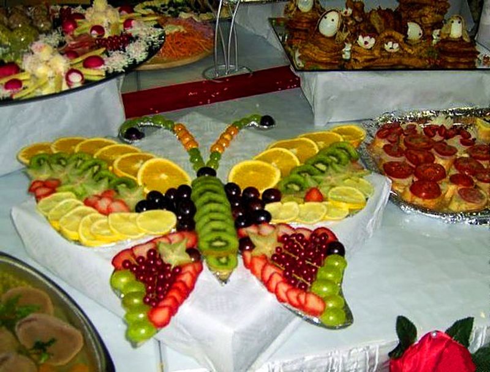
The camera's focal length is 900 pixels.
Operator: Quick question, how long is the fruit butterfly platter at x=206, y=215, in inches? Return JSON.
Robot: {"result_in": 15}
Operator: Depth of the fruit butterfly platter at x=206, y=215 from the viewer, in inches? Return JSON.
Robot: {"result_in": 42}
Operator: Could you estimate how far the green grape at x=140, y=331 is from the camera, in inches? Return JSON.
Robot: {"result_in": 37}
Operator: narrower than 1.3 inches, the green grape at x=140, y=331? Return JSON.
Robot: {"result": true}
